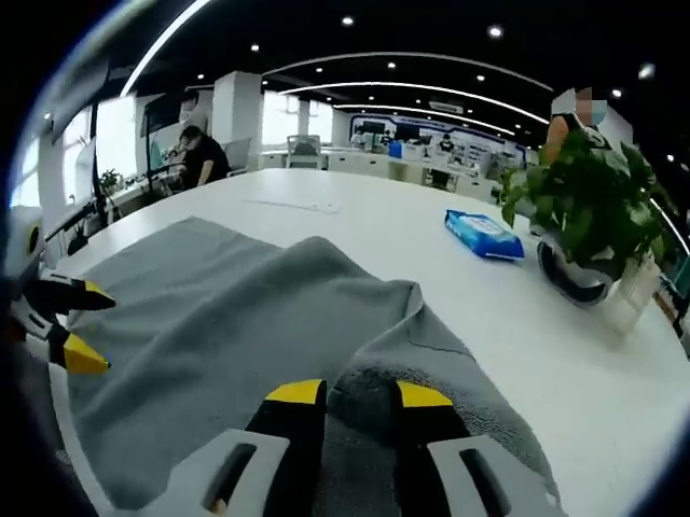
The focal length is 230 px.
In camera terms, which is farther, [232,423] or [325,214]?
[325,214]

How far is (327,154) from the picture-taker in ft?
8.296

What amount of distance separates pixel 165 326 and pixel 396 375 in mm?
203

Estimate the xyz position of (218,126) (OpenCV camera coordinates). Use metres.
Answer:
(-2.431, -2.666, 2.837)

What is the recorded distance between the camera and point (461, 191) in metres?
2.180

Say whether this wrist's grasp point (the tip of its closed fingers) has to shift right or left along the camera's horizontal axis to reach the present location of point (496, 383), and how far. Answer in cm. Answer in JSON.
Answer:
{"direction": "right", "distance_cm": 10.4}

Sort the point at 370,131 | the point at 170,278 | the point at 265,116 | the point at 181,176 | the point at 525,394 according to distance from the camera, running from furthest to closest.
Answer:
the point at 370,131
the point at 265,116
the point at 181,176
the point at 170,278
the point at 525,394

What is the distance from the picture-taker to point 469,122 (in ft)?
15.362

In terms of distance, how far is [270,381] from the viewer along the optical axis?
0.451ft

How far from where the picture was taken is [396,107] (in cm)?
507.4

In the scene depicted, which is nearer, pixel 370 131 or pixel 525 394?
pixel 525 394

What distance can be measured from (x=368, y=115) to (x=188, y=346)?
7414 mm

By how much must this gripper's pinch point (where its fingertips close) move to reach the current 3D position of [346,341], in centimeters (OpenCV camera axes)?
(-1.8, -0.4, 4.7)

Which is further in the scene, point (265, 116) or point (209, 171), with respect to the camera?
point (265, 116)

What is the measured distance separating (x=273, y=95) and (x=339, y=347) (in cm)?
620.8

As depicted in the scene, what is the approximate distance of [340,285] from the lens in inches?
9.08

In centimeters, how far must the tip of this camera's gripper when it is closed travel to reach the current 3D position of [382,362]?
0.8

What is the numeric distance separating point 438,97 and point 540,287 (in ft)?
20.718

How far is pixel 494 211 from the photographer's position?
68.9 cm

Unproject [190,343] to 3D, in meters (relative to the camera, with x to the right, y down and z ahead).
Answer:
(-0.137, 0.055, 0.147)

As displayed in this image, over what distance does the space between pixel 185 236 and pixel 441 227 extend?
0.504 meters

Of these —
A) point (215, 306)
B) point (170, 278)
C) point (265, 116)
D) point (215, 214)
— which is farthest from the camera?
point (265, 116)

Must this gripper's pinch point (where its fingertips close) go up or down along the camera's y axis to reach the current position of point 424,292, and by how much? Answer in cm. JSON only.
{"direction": "up", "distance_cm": 3.7}

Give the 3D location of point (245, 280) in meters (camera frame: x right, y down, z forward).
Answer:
(-0.115, 0.004, 0.219)

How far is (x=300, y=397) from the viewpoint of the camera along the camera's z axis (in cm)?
8.8

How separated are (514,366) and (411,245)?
0.243 metres

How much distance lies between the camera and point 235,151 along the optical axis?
185.4cm
